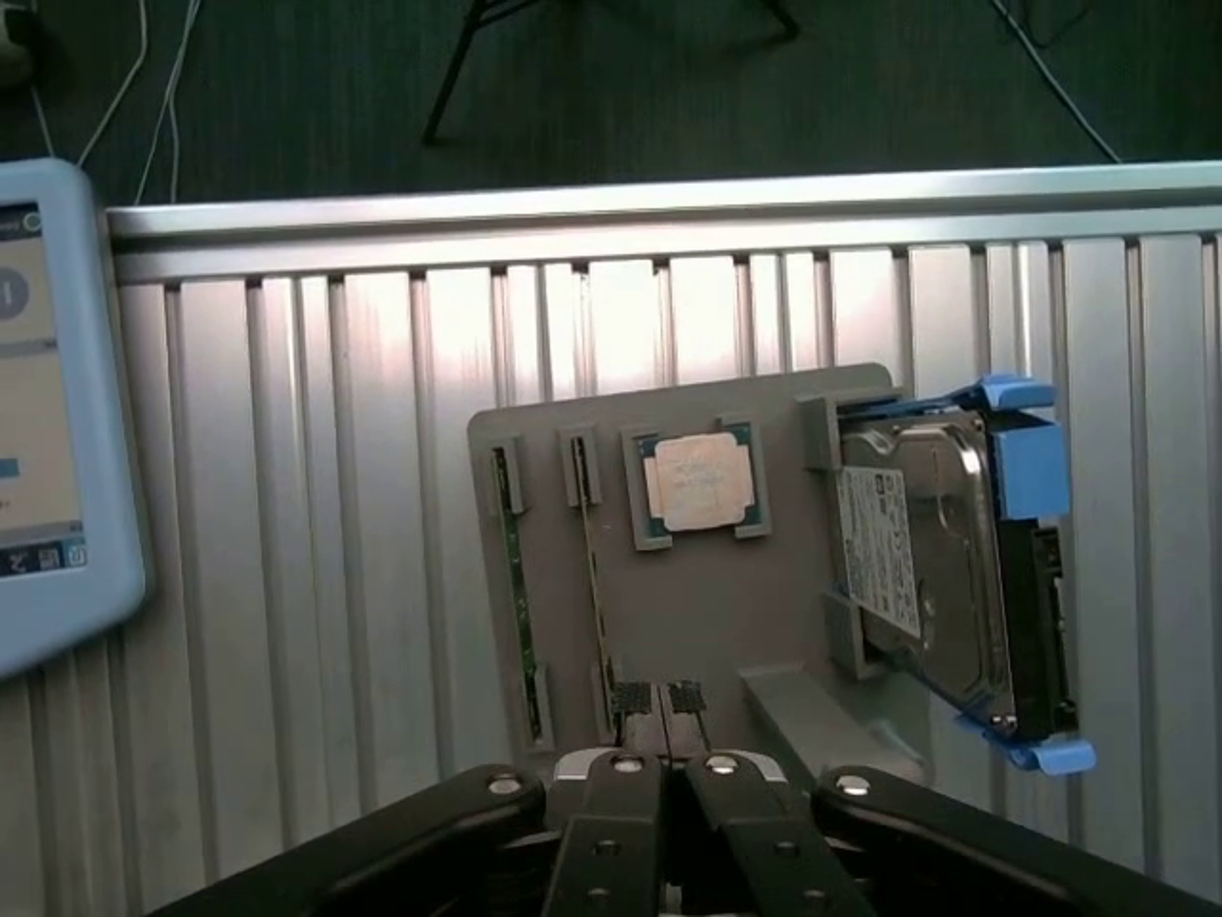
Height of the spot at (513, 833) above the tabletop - 27.6 cm
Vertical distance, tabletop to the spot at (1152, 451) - 0.0 cm
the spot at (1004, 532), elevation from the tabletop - 15.5 cm
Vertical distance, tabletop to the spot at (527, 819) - 27.5 cm
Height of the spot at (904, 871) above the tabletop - 28.1 cm
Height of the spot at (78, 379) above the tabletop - 3.1 cm
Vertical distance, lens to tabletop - 37.1 cm
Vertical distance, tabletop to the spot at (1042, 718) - 15.6 cm
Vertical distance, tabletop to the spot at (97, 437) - 3.2 cm
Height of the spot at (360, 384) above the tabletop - 0.0 cm
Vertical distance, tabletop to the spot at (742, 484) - 2.1 cm
